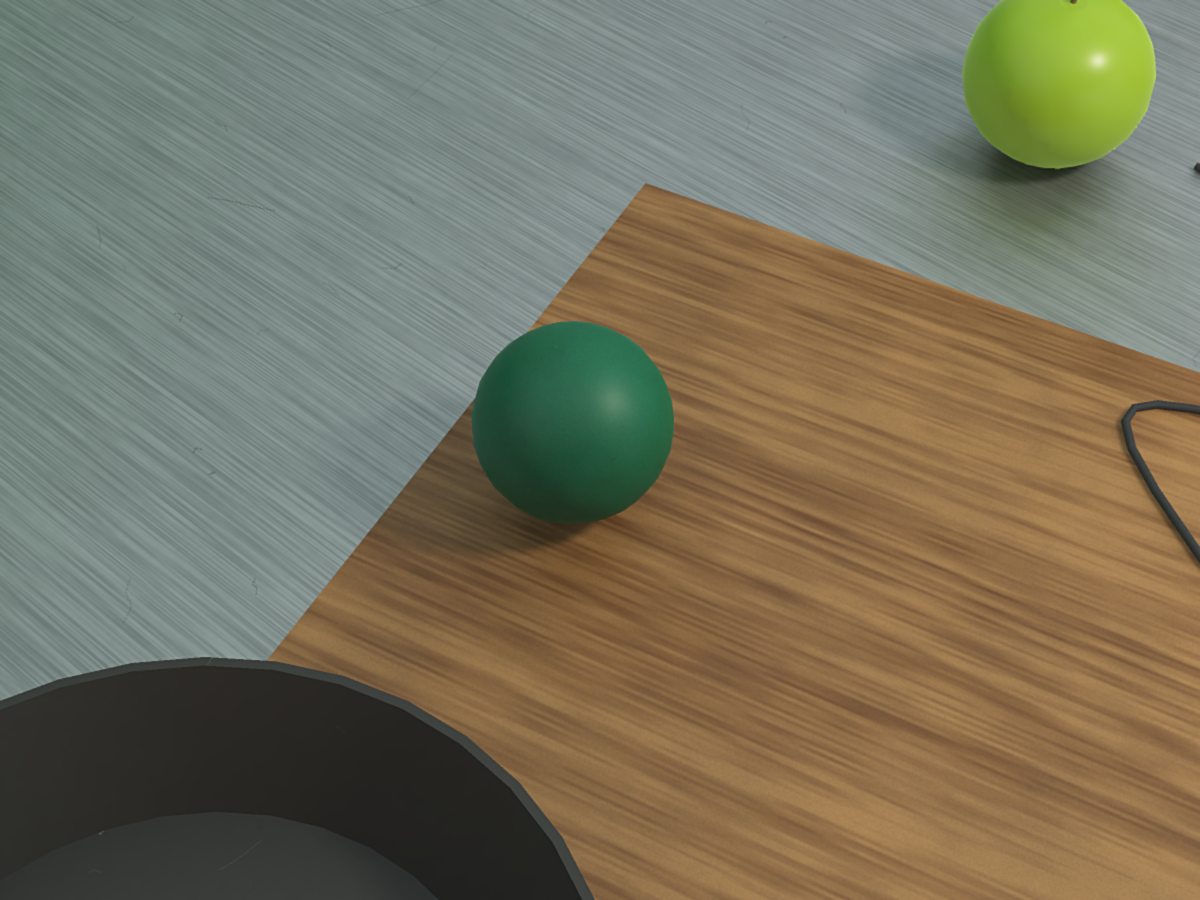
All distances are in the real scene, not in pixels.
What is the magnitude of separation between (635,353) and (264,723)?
0.543 ft

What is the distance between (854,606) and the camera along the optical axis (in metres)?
0.600

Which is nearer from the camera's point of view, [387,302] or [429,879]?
[429,879]

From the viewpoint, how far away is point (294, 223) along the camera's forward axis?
28.62 inches

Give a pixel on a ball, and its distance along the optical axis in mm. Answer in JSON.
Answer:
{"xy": [572, 422], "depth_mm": 576}

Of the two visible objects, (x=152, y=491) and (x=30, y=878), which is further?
(x=152, y=491)

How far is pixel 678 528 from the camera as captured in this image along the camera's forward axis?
62.3cm

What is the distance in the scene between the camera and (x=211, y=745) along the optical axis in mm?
541

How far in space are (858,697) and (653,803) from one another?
7.5 centimetres

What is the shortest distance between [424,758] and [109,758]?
0.095 meters

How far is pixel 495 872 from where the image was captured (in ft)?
1.678

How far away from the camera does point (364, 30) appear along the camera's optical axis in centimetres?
81.0

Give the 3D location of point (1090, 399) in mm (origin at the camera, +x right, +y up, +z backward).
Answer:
(175, 18, -659)

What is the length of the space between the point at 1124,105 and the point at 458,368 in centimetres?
27.1

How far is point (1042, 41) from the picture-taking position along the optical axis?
69.6 cm

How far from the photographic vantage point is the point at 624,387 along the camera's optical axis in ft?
1.913

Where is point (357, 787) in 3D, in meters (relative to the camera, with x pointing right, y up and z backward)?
(-0.070, -0.098, -0.536)

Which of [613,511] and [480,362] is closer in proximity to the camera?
[613,511]
